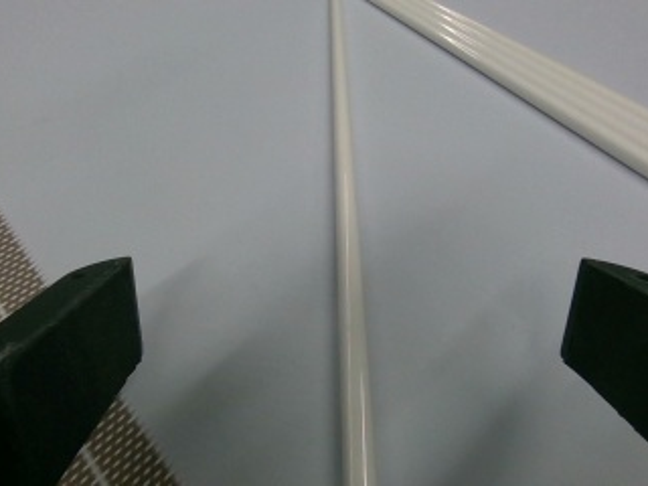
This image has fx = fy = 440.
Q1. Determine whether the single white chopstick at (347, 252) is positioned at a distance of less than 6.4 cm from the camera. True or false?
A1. False

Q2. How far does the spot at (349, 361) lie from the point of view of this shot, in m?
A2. Looks like 0.114 m.

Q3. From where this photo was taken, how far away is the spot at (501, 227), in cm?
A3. 13.6 cm, roughly.

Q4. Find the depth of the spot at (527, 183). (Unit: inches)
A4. About 5.7 in.

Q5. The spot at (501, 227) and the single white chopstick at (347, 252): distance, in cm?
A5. Close to 4.8 cm.

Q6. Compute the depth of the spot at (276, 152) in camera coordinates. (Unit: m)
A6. 0.150 m from the camera.

